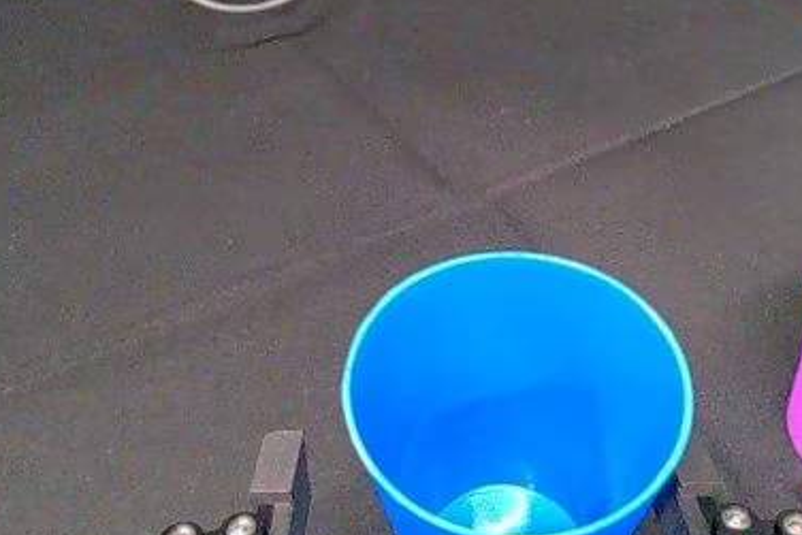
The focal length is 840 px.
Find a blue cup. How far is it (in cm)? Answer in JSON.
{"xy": [519, 391], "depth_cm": 20.4}
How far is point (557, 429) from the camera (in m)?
0.207
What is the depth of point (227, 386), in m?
0.253
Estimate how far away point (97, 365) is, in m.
0.258
